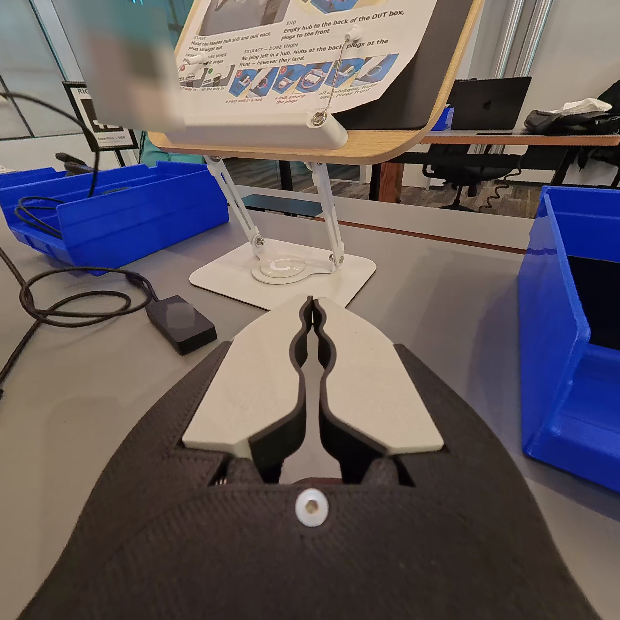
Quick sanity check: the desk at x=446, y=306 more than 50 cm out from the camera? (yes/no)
no
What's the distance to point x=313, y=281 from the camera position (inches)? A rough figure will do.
14 in
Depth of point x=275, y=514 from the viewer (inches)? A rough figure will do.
2 in
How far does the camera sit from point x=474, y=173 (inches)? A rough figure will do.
81 in
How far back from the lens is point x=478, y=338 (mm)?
263 mm
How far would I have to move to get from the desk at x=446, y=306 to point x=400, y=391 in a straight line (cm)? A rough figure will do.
26 cm
